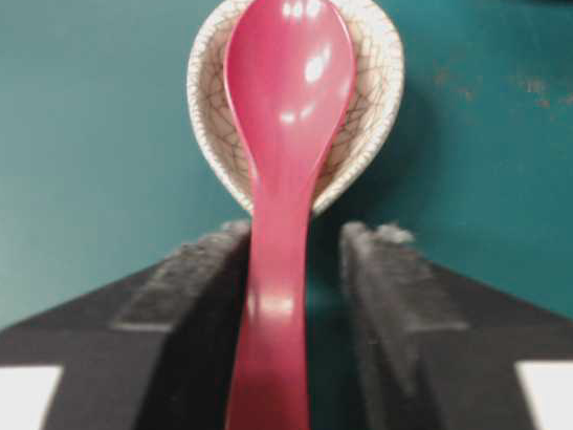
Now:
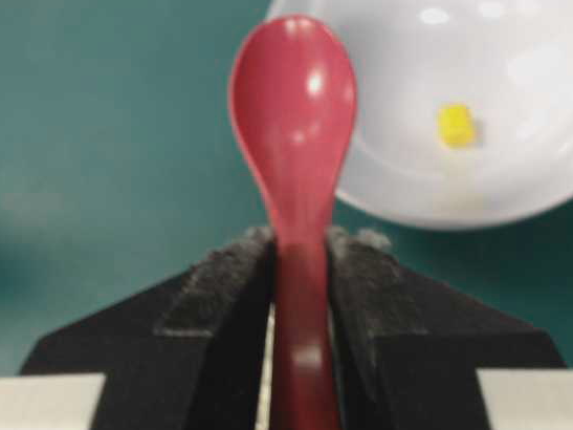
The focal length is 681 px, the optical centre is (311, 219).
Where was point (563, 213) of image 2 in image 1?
out of view
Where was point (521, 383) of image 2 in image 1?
on the gripper
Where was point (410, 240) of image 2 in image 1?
[496, 38]
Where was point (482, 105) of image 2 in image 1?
out of view
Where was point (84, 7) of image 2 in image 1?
out of view
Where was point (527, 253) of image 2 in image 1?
out of view
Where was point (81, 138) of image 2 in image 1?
out of view
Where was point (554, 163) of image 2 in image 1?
out of view
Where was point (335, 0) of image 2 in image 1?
out of view
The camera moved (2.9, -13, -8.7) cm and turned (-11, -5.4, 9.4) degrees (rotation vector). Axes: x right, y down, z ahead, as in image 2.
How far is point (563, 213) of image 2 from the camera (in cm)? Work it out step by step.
In image 1: out of view, so can't triangulate
Depth by eye ~ 30.0 cm
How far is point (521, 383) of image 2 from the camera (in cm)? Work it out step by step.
In image 1: it moves with the camera, so can't triangulate
Depth by eye ~ 7.9 cm
